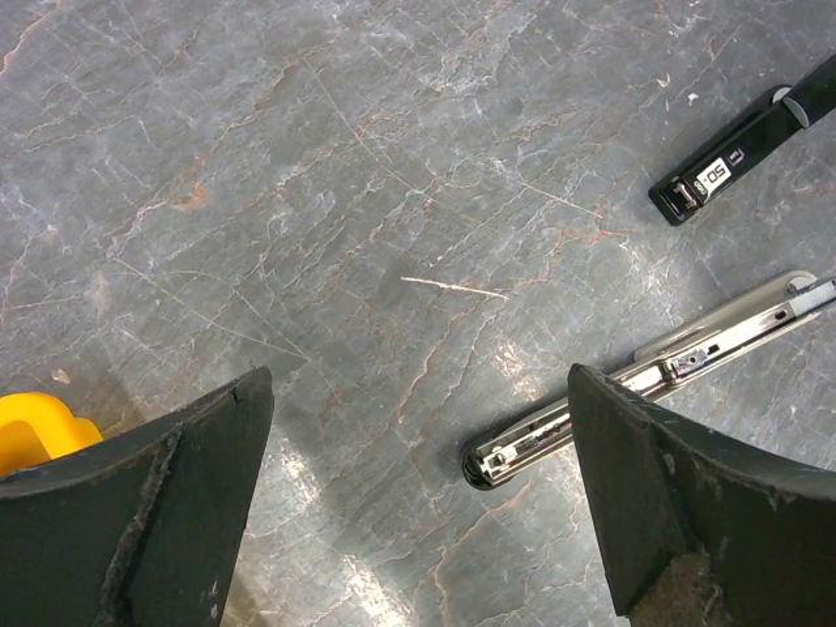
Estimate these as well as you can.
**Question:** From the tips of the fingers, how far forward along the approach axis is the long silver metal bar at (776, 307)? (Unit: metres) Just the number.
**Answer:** 0.133

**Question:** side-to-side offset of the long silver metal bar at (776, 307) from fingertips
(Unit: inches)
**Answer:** 9.1 to the right

